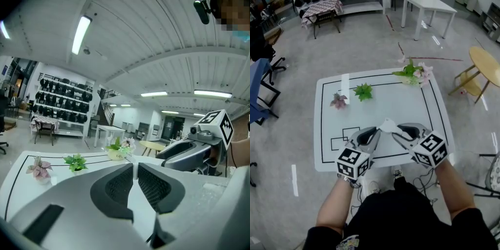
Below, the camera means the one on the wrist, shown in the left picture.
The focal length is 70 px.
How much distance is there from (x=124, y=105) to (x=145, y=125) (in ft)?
7.553

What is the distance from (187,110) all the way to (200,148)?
17.056ft

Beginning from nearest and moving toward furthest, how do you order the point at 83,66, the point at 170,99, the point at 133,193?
the point at 133,193, the point at 83,66, the point at 170,99

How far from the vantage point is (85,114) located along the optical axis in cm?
275.8

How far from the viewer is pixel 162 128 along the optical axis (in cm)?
524.9

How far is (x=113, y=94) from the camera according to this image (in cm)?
548.6

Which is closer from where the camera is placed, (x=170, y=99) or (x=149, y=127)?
(x=170, y=99)

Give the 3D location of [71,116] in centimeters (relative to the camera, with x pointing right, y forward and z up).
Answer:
(-200.0, 247.0, 31.5)

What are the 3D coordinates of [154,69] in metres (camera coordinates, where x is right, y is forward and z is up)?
(0.887, 1.910, 1.769)

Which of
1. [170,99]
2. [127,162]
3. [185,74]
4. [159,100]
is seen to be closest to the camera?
[127,162]

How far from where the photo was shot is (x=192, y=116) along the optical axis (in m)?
3.918

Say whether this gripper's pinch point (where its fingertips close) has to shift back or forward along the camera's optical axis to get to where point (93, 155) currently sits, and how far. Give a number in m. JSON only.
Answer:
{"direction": "forward", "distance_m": 0.381}

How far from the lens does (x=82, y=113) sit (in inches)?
105.06

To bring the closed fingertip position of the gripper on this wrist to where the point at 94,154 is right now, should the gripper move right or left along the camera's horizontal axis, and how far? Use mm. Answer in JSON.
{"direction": "left", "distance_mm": 246}

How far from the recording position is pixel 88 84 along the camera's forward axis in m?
7.276

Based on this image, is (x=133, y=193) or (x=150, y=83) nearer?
(x=133, y=193)

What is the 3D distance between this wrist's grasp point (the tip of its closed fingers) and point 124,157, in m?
0.506

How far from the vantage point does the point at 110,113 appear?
220.90 inches

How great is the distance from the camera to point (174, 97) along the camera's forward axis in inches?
109.90

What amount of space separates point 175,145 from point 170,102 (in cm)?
477.0

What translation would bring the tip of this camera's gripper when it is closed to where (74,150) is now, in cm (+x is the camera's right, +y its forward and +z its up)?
(-146.6, 173.4, -63.4)

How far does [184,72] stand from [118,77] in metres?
2.328

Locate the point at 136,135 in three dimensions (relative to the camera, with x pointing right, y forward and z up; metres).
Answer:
(0.823, 5.260, -0.767)

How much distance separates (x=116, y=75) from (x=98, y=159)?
315.2 centimetres

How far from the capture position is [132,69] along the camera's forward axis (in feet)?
6.535

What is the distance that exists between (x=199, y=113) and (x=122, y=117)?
5422mm
